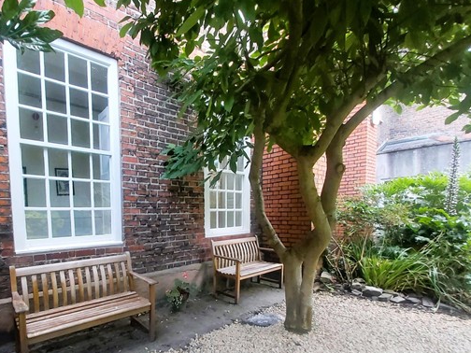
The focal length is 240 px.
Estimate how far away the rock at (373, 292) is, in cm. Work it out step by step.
Edge pixels: (362, 290), (382, 293)
True span ≈ 33.3 cm
Apparent span = √((382 − 362)² + (293 − 290)²) = 20 px
Depth = focal length × true span / apparent span = 240 × 33.3 / 20 = 399.6 cm
